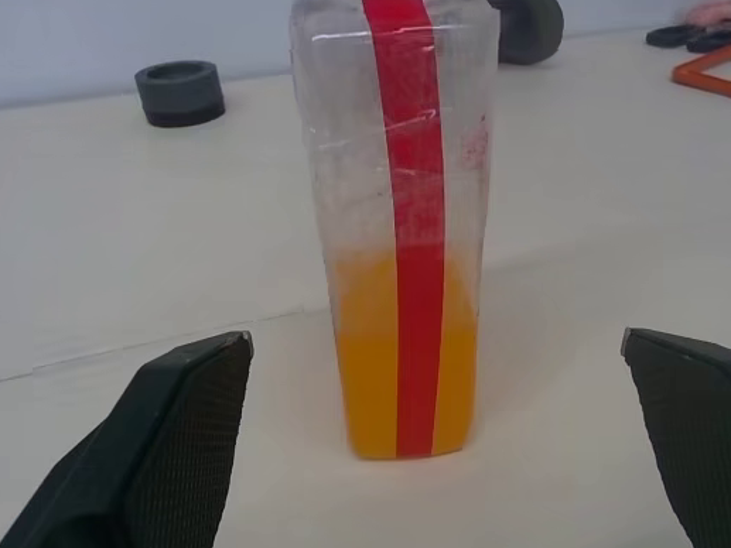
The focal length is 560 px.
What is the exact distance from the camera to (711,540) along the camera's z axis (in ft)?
0.24

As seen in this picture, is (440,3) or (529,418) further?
(529,418)

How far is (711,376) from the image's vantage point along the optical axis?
74mm

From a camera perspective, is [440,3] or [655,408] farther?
[440,3]

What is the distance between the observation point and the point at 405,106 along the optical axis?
12.3 centimetres

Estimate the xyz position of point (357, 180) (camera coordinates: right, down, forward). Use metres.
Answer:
(-0.002, -0.022, 0.130)

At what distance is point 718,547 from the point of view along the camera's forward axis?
0.07m

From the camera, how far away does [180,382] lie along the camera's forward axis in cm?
7.4

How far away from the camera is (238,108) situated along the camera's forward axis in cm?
50.4

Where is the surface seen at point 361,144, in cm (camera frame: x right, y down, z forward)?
(-0.1, -2.9, 12.7)

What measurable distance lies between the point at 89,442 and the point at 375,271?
85 millimetres

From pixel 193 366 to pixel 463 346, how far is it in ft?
0.30

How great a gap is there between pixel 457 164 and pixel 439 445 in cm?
9.3

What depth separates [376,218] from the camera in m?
0.14

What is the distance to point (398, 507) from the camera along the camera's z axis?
171 millimetres

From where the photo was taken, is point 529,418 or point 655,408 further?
point 529,418

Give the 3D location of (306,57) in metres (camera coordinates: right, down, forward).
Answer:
(-0.012, -0.045, 0.119)

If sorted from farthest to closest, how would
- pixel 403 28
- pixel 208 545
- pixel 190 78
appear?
pixel 190 78
pixel 403 28
pixel 208 545

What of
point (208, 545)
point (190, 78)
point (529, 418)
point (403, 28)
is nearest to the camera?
point (208, 545)

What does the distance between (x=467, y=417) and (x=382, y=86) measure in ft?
0.34

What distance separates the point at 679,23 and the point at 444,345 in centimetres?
71.9

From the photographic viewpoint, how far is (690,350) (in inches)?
3.20

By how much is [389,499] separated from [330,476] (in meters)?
0.02
